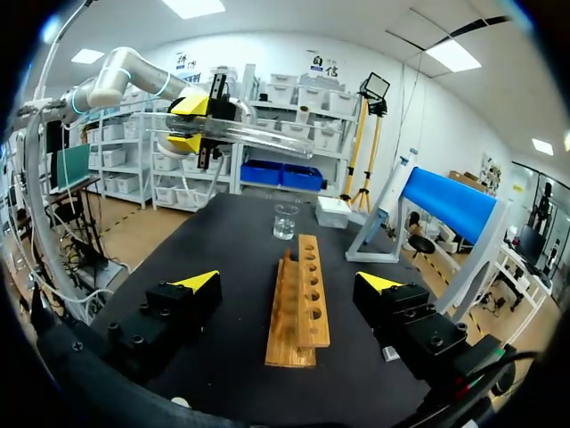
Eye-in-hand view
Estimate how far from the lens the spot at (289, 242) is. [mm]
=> About 509 millimetres from the camera.
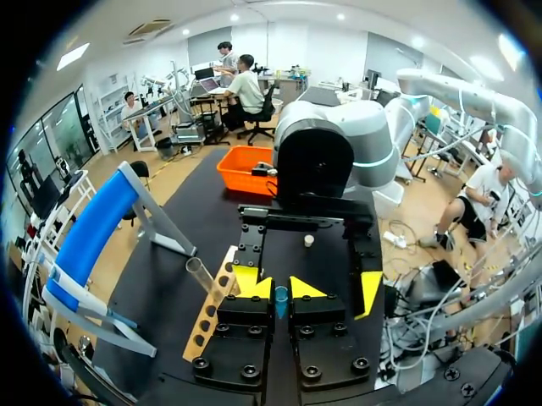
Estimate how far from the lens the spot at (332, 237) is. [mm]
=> About 465 millimetres from the camera.
